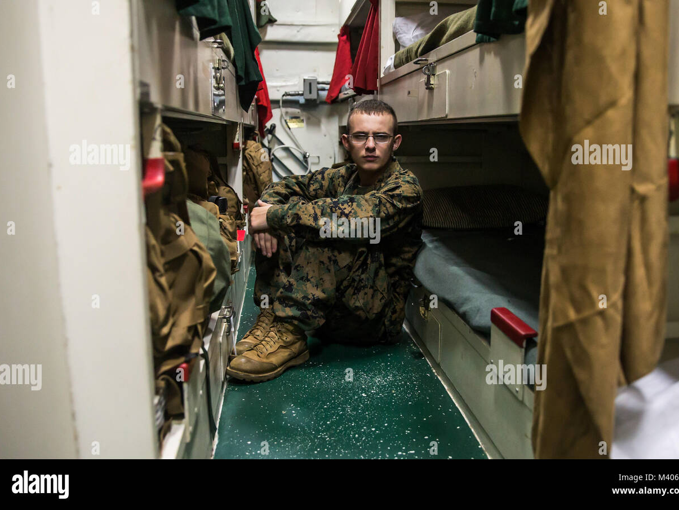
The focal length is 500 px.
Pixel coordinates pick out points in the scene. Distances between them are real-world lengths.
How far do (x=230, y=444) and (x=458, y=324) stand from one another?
2.48 feet

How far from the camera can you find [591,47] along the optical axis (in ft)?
2.31

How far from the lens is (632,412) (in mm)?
887

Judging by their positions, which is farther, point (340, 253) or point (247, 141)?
point (247, 141)

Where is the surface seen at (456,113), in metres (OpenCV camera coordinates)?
(0.36, -0.43, 1.52)

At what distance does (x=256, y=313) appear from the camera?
2.36 m

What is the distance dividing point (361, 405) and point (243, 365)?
1.39 ft

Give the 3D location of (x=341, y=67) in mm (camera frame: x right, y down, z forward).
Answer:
(13, -1331, 3551)

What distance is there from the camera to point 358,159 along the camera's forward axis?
1.95 m

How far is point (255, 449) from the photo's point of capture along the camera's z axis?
52.0 inches

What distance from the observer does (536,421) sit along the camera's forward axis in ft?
2.82

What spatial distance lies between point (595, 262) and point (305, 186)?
5.04 feet

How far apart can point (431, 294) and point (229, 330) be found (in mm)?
726

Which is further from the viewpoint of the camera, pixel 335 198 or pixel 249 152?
pixel 249 152

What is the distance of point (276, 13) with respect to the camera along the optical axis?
3.78m

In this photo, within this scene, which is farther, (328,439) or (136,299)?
(328,439)

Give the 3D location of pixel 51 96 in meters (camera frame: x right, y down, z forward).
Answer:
(-0.41, -0.22, 0.72)

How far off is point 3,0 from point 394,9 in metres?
2.30

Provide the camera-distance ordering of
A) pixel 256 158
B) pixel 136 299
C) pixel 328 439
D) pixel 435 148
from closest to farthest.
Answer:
pixel 136 299 < pixel 328 439 < pixel 435 148 < pixel 256 158

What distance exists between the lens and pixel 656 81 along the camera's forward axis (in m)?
0.70

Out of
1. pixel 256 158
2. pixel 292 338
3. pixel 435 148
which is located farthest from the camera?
pixel 256 158

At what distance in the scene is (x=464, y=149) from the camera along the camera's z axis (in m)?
2.62

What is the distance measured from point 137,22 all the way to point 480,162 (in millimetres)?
2148
